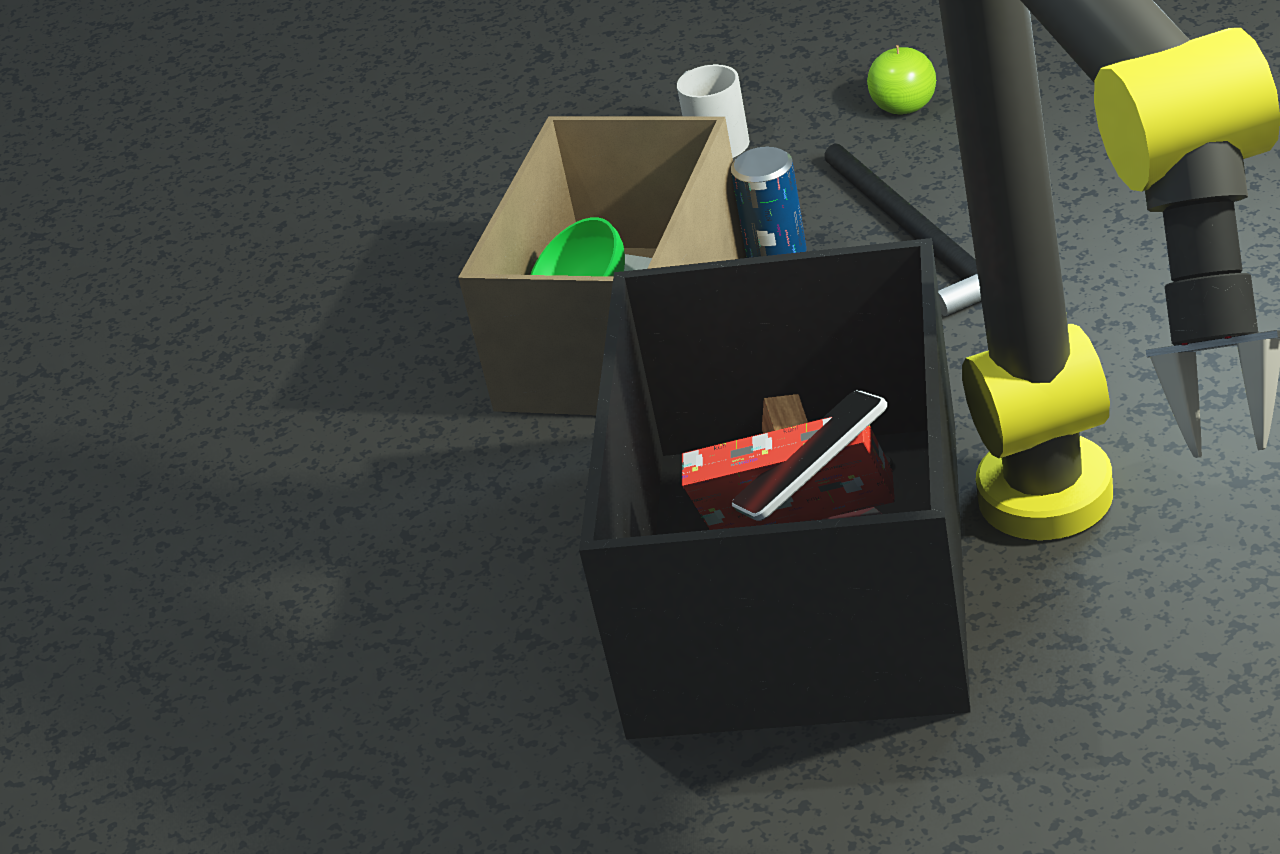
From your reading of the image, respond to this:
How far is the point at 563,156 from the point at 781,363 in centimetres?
46.0

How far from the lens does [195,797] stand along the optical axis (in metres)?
2.249

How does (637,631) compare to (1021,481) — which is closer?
(637,631)

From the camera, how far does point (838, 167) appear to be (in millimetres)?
2849

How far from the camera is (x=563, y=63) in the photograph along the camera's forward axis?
3.180 meters

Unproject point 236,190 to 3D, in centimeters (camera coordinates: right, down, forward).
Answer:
(-49.0, -28.7, 307.3)

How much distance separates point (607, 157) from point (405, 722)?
0.750 m

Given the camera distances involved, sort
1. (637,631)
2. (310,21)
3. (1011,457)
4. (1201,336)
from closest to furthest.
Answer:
(1201,336) → (637,631) → (1011,457) → (310,21)

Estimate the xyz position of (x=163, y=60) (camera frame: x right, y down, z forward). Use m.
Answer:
(-0.635, -0.488, 3.375)

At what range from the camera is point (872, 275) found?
7.751 ft

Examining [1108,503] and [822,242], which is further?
[822,242]

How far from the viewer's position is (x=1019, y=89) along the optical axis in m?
2.089

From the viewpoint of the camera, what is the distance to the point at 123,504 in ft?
8.564

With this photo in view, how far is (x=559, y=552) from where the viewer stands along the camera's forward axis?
242.8 cm

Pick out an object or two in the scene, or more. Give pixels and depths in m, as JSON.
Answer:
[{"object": "mug", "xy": [715, 99], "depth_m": 2.884}, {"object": "box", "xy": [816, 499], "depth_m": 2.252}]

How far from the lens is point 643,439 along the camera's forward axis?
7.874 ft

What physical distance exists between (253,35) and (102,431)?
2.798 ft

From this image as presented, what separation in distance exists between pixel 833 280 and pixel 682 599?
41.1 cm
